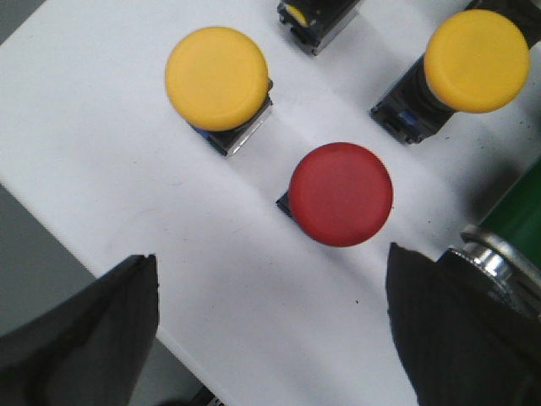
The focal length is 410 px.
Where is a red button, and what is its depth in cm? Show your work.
Pixel: (341, 186)
Edge pixels: (304, 157), (377, 230)
Apparent size = √((377 − 304)² + (230 − 157)²) = 103 px
Physical size ≈ 3.8 cm
Depth = focal length × physical size / apparent size = 410 × 3.8 / 103 = 15.1 cm
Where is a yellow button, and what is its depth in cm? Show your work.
Pixel: (216, 72)
Edge pixels: (180, 41), (253, 114)
Apparent size = √((253 − 180)² + (114 − 41)²) = 103 px
Physical size ≈ 3.8 cm
Depth = focal length × physical size / apparent size = 410 × 3.8 / 103 = 15.1 cm
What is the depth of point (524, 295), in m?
0.166
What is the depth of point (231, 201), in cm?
22.4
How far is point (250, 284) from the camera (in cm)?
22.2
